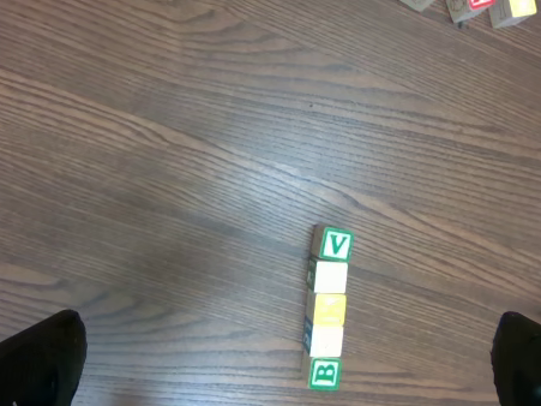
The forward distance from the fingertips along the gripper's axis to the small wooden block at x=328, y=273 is 23 centimetres.
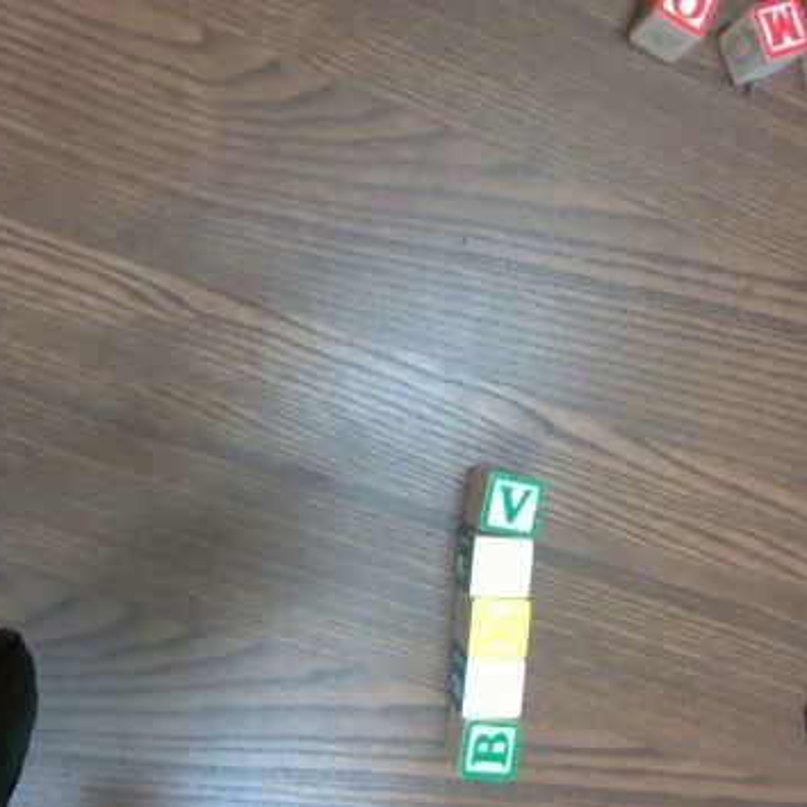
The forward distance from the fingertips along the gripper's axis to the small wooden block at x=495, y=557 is 23 centimetres.
